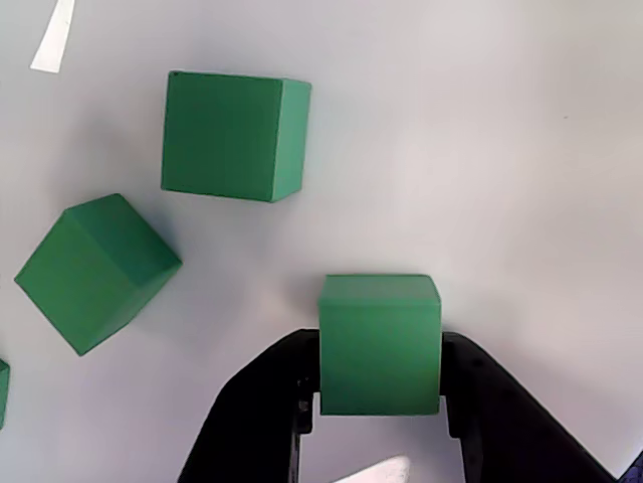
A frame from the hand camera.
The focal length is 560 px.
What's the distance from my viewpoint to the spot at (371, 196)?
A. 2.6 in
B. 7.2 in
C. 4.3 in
C
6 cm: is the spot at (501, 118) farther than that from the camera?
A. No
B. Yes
B
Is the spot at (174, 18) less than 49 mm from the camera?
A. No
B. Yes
A
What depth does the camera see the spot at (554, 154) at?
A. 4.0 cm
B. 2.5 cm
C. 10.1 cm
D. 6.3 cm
C
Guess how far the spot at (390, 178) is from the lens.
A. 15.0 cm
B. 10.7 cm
B
